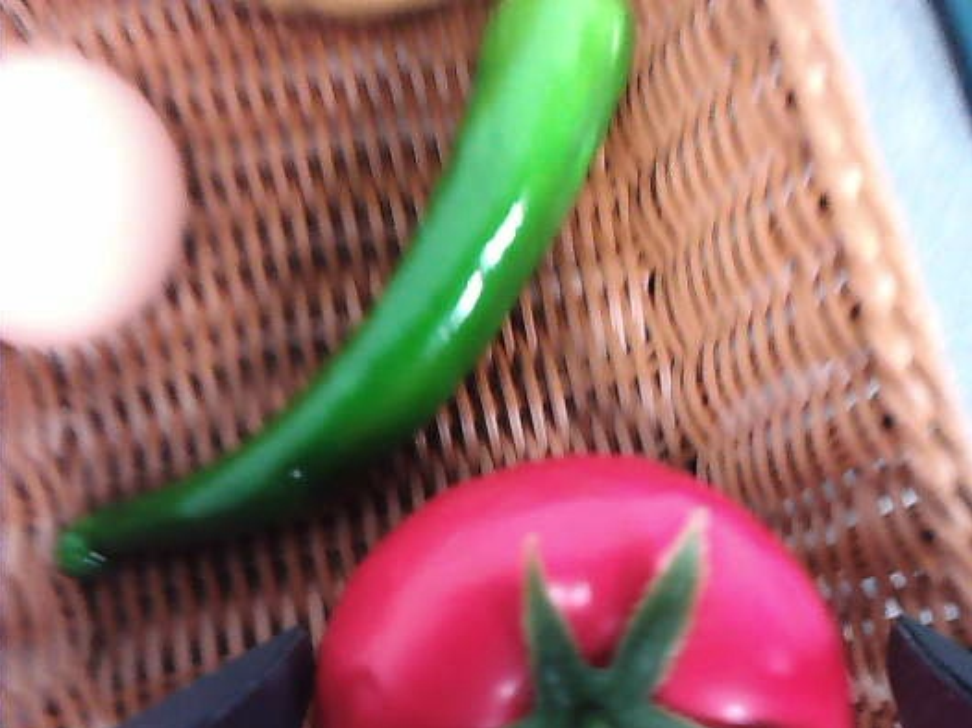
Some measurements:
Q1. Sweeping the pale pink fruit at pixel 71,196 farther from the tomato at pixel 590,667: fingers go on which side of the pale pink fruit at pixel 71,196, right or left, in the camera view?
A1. right

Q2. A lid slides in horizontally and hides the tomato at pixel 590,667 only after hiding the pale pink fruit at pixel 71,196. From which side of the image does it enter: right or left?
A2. left

